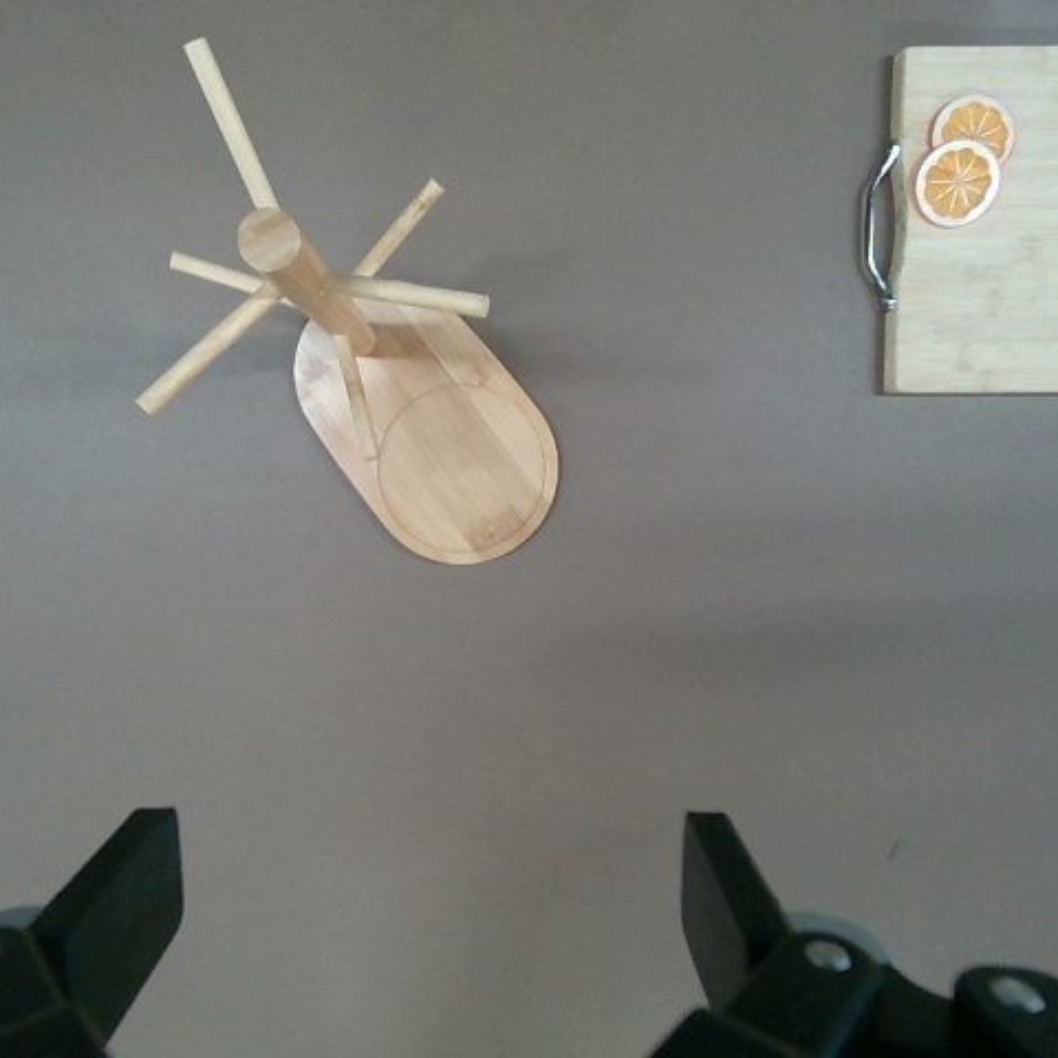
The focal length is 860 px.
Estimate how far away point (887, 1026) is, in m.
0.098
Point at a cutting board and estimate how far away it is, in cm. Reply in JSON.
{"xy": [986, 320], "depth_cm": 60.7}
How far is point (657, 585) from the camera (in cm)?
63.6
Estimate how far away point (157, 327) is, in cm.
60.8
